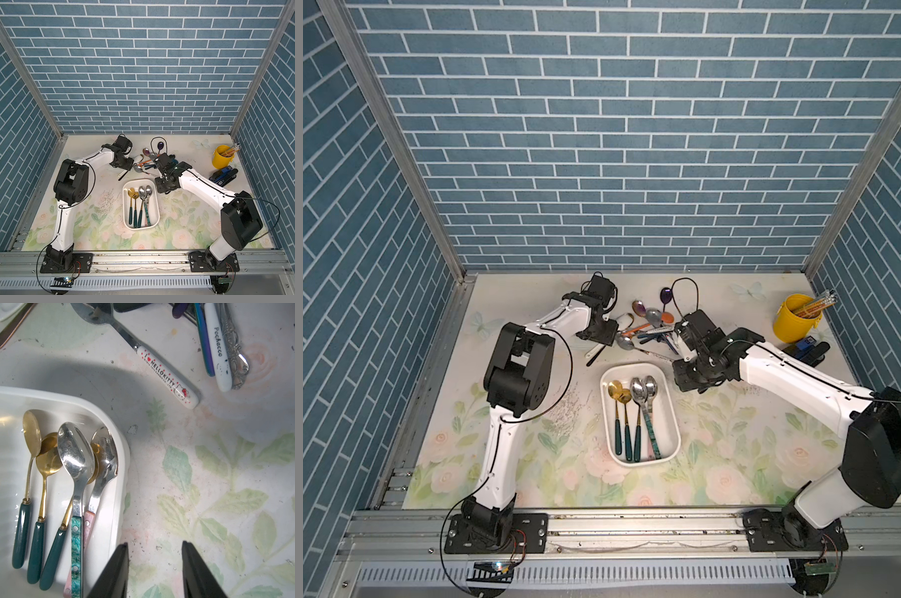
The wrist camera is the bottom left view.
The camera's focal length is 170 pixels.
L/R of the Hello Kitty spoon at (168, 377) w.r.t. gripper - right
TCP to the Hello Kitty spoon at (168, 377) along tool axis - 12.8cm
